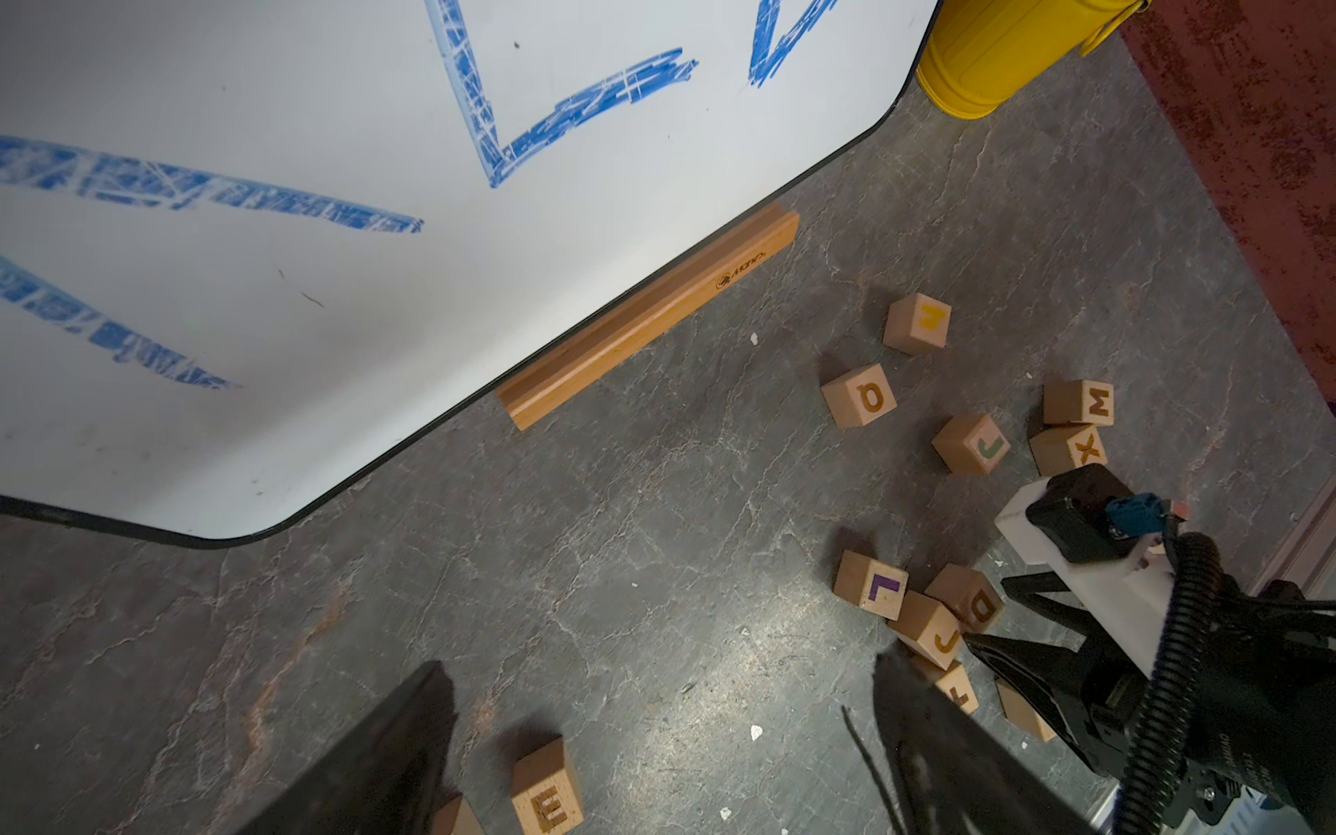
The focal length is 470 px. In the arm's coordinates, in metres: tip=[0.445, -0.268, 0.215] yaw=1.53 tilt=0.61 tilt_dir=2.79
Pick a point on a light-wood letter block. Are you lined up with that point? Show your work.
Light-wood letter block: at (870, 584)
Going straight down, the gripper lands at: (596, 537)
Offset right in the picture ≈ 0.170 m
Offset up in the picture ≈ -0.029 m
Picture right, in the arm's axes = (cos(yaw), sin(yaw)) = (cos(1.53), sin(1.53)) = (0.041, 0.999)
Picture up, in the arm's axes = (-sin(yaw), cos(yaw)) = (-0.999, 0.041)
Move = offset right * picture right + offset up * picture up = 0.170 * (0.041, 0.999) + (-0.029) * (-0.999, 0.041) = (0.036, 0.169) m
Target = tip + move = (0.445, -0.268) + (0.036, 0.169) = (0.481, -0.099) m
Length of the move = sqrt(0.036^2 + 0.169^2) = 0.173 m
Lined up (within 0.02 m)? 0.173 >= 0.02, so no
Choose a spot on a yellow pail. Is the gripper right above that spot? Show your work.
Yellow pail: at (995, 42)
Going straight down, the gripper lands at: (596, 537)
Offset right in the picture ≈ 0.261 m
Offset up in the picture ≈ 0.306 m
Picture right, in the arm's axes = (cos(yaw), sin(yaw)) = (cos(1.53), sin(1.53)) = (0.041, 0.999)
Picture up, in the arm's axes = (-sin(yaw), cos(yaw)) = (-0.999, 0.041)
Move = offset right * picture right + offset up * picture up = 0.261 * (0.041, 0.999) + 0.306 * (-0.999, 0.041) = (-0.295, 0.273) m
Target = tip + move = (0.445, -0.268) + (-0.295, 0.273) = (0.150, 0.005) m
Length of the move = sqrt((-0.295)^2 + 0.273^2) = 0.402 m
Lined up (within 0.02 m)? 0.402 >= 0.02, so no
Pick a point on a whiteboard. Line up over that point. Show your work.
Whiteboard: at (322, 201)
Going straight down, the gripper lands at: (596, 537)
Offset right in the picture ≈ -0.087 m
Offset up in the picture ≈ 0.110 m
Picture right, in the arm's axes = (cos(yaw), sin(yaw)) = (cos(1.53), sin(1.53)) = (0.041, 0.999)
Picture up, in the arm's axes = (-sin(yaw), cos(yaw)) = (-0.999, 0.041)
Move = offset right * picture right + offset up * picture up = -0.087 * (0.041, 0.999) + 0.110 * (-0.999, 0.041) = (-0.113, -0.082) m
Target = tip + move = (0.445, -0.268) + (-0.113, -0.082) = (0.332, -0.350) m
Length of the move = sqrt((-0.113)^2 + (-0.082)^2) = 0.140 m
Lined up to begin with (within 0.02 m)? 0.140 >= 0.02, so no
